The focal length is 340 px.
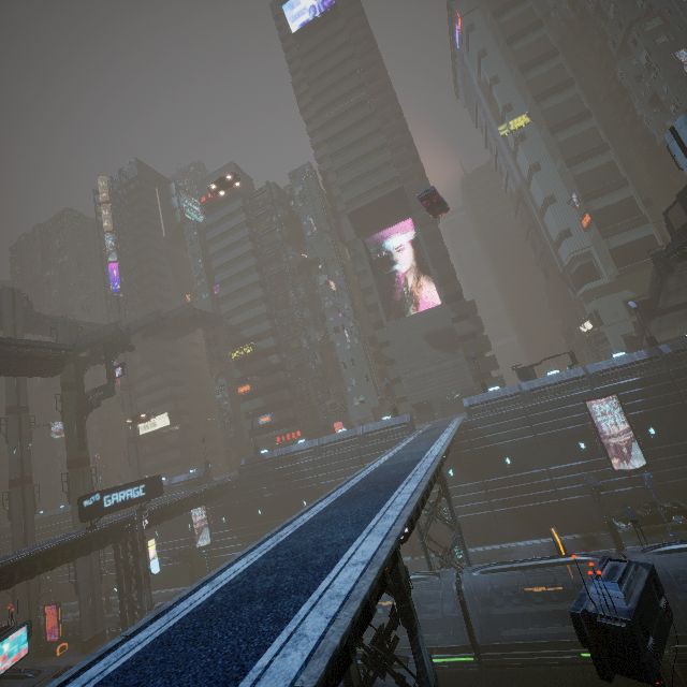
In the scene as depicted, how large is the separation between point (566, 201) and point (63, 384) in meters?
72.9

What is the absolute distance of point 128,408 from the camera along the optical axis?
191 ft

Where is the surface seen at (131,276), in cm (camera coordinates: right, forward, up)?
(-4382, 7100, 1387)

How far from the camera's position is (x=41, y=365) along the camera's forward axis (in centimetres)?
3494

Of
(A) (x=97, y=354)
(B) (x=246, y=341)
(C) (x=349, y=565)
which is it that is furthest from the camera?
(B) (x=246, y=341)

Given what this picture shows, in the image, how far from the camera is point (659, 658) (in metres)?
7.42

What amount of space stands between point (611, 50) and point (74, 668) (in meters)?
89.0

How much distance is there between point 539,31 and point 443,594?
76570 mm

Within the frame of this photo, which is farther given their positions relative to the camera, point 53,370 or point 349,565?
point 53,370

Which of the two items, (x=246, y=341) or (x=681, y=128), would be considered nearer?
(x=681, y=128)

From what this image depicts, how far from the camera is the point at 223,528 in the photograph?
148 feet

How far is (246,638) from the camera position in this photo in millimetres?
5309

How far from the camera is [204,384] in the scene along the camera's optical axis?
249ft

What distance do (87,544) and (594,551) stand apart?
41.8 m

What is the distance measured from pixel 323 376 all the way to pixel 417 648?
47.8 metres

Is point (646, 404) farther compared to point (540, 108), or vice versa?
point (540, 108)

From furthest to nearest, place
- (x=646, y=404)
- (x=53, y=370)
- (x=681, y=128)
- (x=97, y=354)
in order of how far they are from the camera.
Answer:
(x=97, y=354) > (x=53, y=370) > (x=646, y=404) > (x=681, y=128)

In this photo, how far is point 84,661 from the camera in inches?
234

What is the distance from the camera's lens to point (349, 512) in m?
11.1

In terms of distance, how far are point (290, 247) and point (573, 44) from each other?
6746 cm

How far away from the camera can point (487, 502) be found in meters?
34.0

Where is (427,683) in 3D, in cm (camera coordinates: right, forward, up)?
(252, 1027, -1015)

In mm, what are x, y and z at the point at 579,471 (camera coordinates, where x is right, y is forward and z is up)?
(21693, 31625, -11810)
